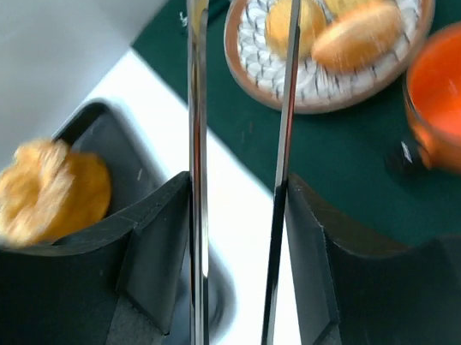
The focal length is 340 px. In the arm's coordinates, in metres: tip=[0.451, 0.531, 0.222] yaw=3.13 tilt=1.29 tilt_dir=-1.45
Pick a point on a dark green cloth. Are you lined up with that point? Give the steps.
Dark green cloth: at (339, 148)
Spot straight below the gripper: (326, 228)
Error right in the image ≈ 0.019 m
Error up in the image ≈ 0.070 m
Image right, in the arm's axes = (cos(yaw), sin(yaw)) = (cos(3.13), sin(3.13)) = (-1.000, 0.012)
Image up, in the arm's axes = (-sin(yaw), cos(yaw)) = (-0.012, -1.000)
Move = error right × image right + error up × image up = 0.019 × (-1.000, 0.012) + 0.070 × (-0.012, -1.000) = (-0.020, -0.070) m
Goal = tip + move = (0.451, 0.531) + (-0.020, -0.070) = (0.431, 0.461) m
Distance to move = √((-0.020)² + (-0.070)²) = 0.073 m
Lined up (within 0.02 m)? 0.073 ≥ 0.02, so no
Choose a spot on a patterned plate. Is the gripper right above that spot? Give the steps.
Patterned plate: at (257, 68)
Spot straight below the gripper: (326, 228)
Error right in the image ≈ -0.055 m
Error up in the image ≈ 0.164 m
Image right, in the arm's axes = (cos(yaw), sin(yaw)) = (cos(3.13), sin(3.13)) = (-1.000, 0.012)
Image up, in the arm's axes = (-sin(yaw), cos(yaw)) = (-0.012, -1.000)
Move = error right × image right + error up × image up = -0.055 × (-1.000, 0.012) + 0.164 × (-0.012, -1.000) = (0.053, -0.165) m
Goal = tip + move = (0.451, 0.531) + (0.053, -0.165) = (0.504, 0.366) m
Distance to move = √(0.053² + (-0.165)²) = 0.173 m
Lined up (within 0.02 m)? 0.173 ≥ 0.02, so no
